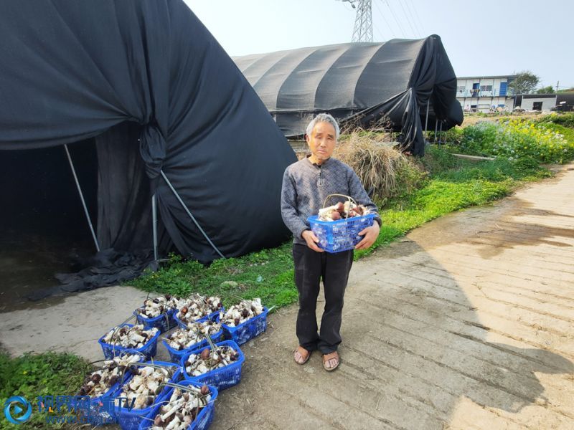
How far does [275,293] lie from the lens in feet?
11.3

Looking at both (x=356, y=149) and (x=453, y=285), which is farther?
(x=356, y=149)

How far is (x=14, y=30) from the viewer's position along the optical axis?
2.66 metres

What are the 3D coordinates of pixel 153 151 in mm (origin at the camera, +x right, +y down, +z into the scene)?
(-1474, -703, 3734)

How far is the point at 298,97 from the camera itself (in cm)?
1016

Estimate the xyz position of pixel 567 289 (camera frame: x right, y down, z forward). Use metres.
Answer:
(2.73, 0.73, 3.29)

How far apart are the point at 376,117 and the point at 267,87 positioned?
13.4 feet

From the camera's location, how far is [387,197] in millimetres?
6852

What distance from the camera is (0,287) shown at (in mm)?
3846

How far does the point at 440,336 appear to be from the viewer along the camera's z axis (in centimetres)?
265

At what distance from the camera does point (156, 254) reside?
13.9 feet

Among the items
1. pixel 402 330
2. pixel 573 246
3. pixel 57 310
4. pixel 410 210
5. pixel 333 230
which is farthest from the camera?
pixel 410 210

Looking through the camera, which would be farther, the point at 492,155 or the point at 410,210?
the point at 492,155

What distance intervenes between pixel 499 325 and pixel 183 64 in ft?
13.5

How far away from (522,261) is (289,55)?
445 inches

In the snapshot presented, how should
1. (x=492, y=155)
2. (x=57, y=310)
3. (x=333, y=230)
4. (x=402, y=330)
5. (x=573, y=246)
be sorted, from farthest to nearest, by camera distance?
(x=492, y=155) → (x=573, y=246) → (x=57, y=310) → (x=402, y=330) → (x=333, y=230)

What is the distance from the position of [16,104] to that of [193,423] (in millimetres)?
2749

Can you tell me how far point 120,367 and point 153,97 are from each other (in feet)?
8.94

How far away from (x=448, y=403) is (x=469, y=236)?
358 cm

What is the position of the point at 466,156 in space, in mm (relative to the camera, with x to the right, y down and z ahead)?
(5682, -1856, 10703)

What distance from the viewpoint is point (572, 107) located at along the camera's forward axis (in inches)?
1357

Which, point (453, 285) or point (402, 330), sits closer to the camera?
point (402, 330)

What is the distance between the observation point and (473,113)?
34.0m
